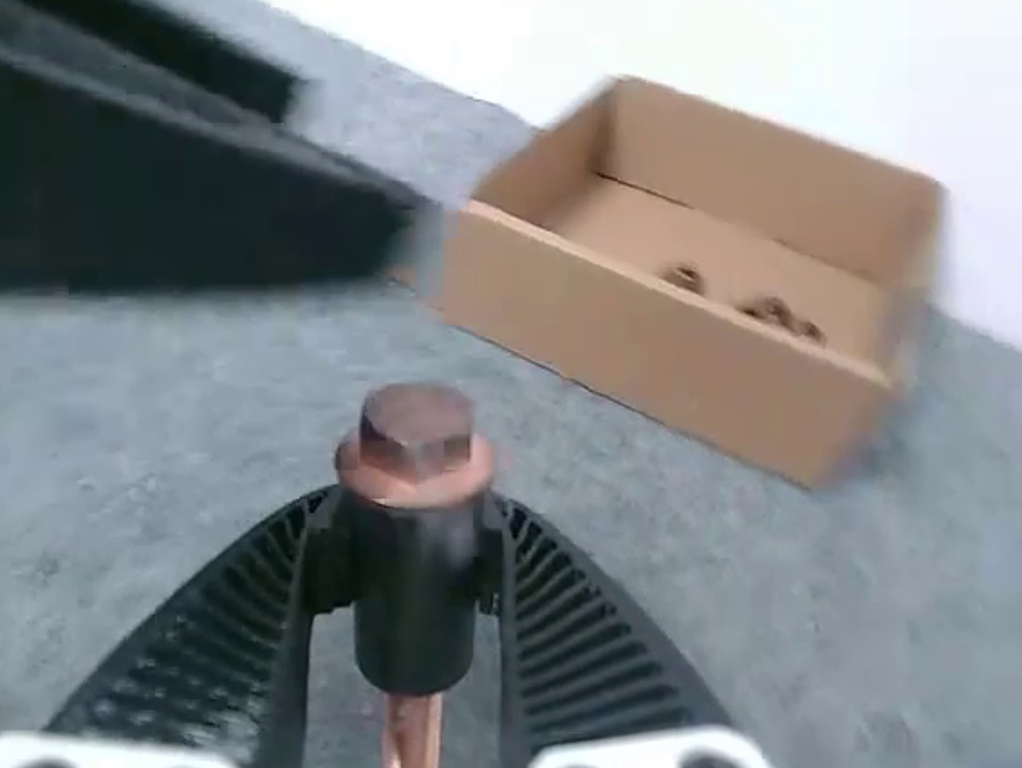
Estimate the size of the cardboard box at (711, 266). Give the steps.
True size ≈ 19.8 cm
Opposite edges: (489, 174), (912, 350)
Apparent size = √((912 - 489)² + (350 - 174)²) = 458 px
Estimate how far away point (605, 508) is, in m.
0.33
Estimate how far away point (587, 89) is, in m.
0.52
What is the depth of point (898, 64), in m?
0.42
